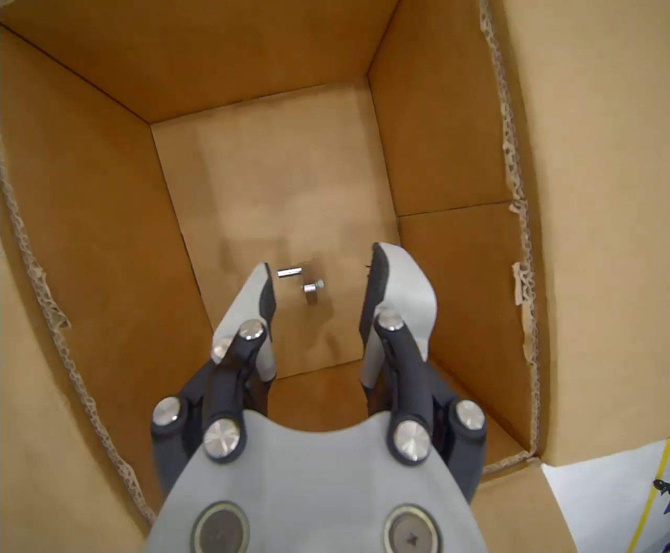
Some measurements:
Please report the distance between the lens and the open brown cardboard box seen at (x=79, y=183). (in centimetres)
14cm
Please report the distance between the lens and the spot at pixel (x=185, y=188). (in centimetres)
24cm
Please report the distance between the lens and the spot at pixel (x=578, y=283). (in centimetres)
11cm
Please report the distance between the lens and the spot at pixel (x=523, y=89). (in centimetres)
10cm
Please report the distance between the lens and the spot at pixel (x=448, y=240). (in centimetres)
18cm
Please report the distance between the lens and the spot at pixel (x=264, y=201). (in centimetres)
25cm
